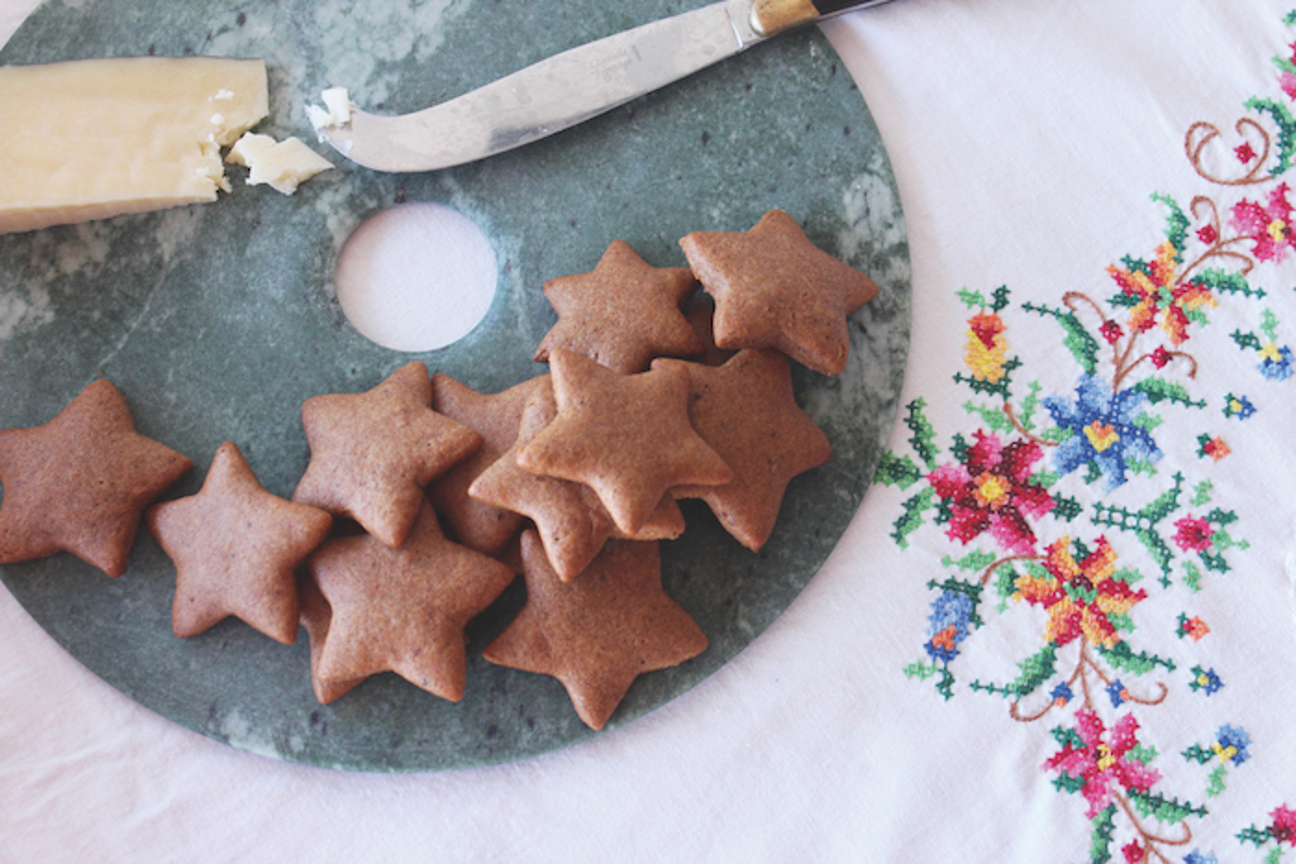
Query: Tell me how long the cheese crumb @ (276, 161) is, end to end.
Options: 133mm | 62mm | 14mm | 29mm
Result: 29mm
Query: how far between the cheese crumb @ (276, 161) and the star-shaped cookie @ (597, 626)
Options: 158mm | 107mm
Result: 158mm
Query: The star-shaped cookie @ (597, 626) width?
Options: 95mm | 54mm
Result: 54mm
